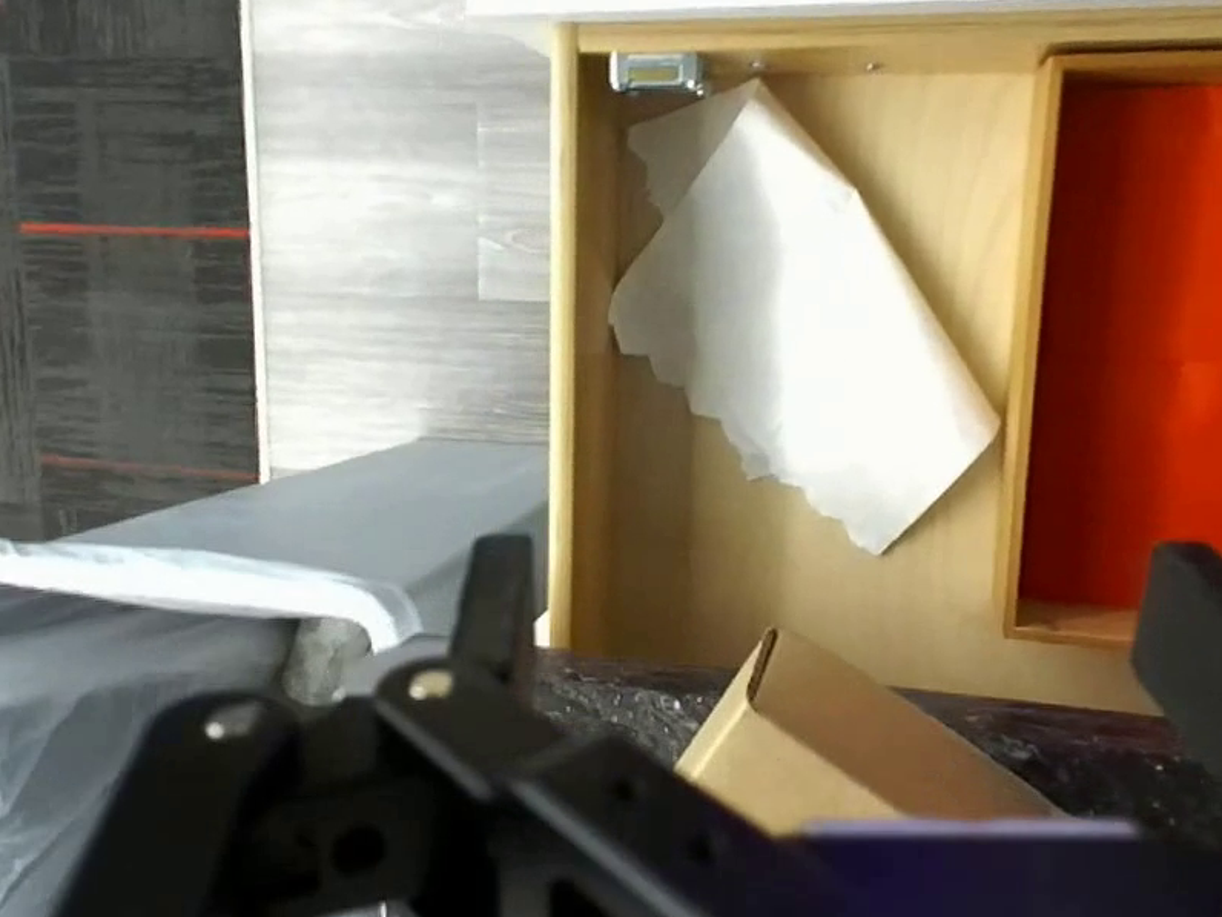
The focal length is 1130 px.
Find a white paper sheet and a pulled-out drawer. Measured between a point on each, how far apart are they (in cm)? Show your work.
White paper sheet: at (806, 324), depth ≈ 57.1 cm
Pulled-out drawer: at (568, 341), depth ≈ 54.0 cm
Difference across the image ≈ 12.0 cm
Depth difference = 57.1 - 54.0 = 3.1 cm
Total distance = √(difference across the image² + depth difference²) = √(12.0² + 3.1²) = 12.4 cm
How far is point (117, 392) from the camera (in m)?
1.570
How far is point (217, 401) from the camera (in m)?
1.537
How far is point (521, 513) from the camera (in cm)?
98.5
